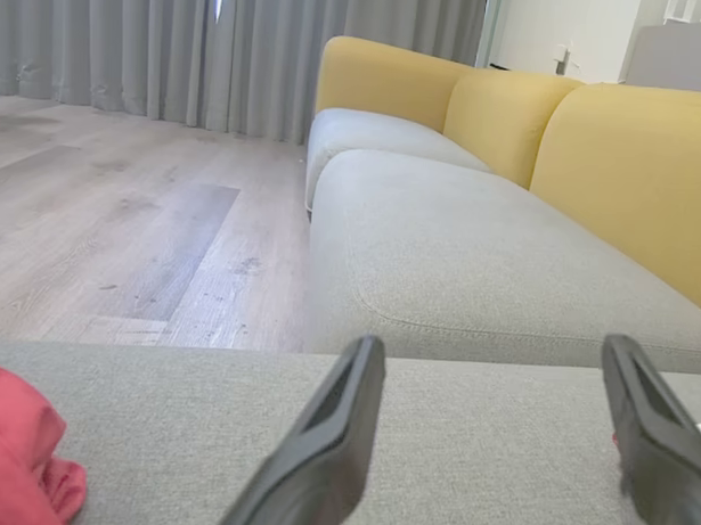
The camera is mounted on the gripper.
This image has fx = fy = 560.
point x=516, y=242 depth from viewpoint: 82.4 cm
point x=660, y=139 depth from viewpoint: 102.0 cm
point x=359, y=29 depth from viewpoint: 350.7 cm
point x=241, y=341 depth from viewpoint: 120.0 cm
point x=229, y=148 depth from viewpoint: 311.8 cm
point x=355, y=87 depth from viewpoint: 278.8 cm
